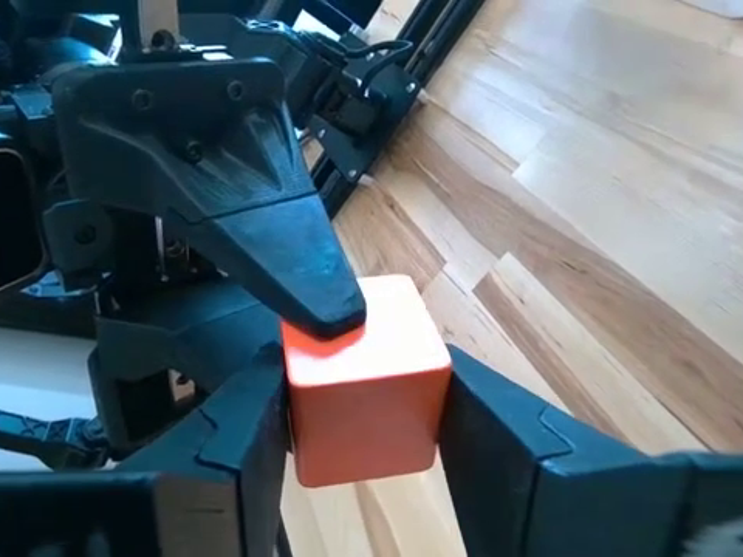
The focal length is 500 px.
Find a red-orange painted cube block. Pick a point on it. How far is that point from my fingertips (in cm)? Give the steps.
Where the fingertips would meet: at (360, 364), depth ≈ 10.9 cm
Red-orange painted cube block: at (366, 379), depth ≈ 8.7 cm
Ahead = object depth - fingertip depth = 8.7 - 10.9 = -2.2 cm
Right of the fingertips ≈ -0.1 cm
Down from the fingertips ≈ -0.1 cm
Distance = √(ahead² + right² + down²) = √((-2.2)² + (-0.1)² + (-0.1)²) = 2.2 cm
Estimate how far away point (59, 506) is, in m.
0.036
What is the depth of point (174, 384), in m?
0.182
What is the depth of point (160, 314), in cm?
14.7
